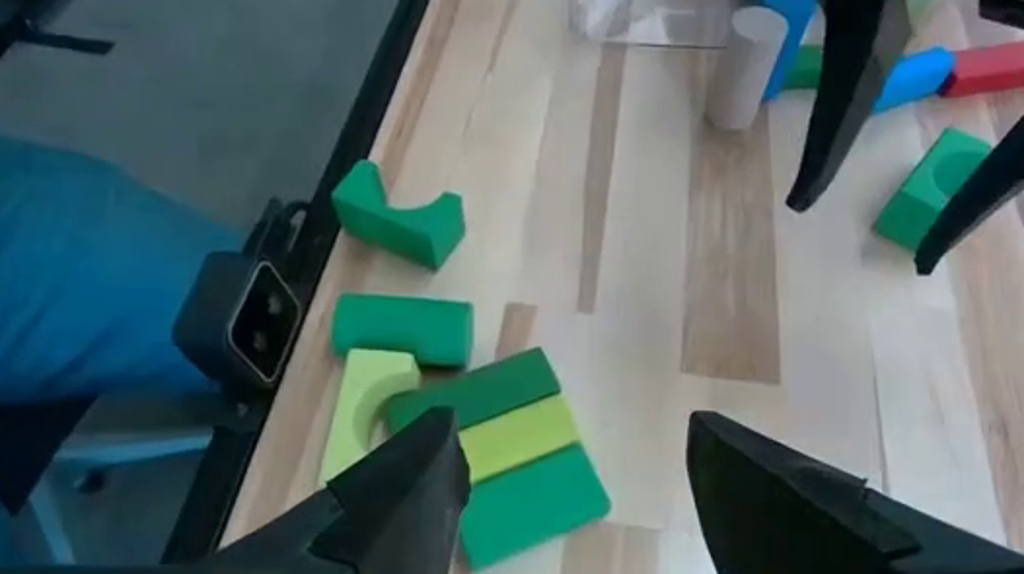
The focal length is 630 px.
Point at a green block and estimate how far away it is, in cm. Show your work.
Position in the image: (950, 160)
Opposite edges: (891, 240), (969, 136)
Apparent span = √((969 - 891)² + (240 - 136)²) = 130 px
Actual span ≈ 6.8 cm
Depth = focal length · actual span / apparent span = 630 · 6.8 / 130 = 33.0 cm
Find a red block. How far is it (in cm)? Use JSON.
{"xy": [1021, 63], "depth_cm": 37.7}
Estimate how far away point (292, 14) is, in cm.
181.2
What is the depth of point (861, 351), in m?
0.299
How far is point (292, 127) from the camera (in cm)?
157.3
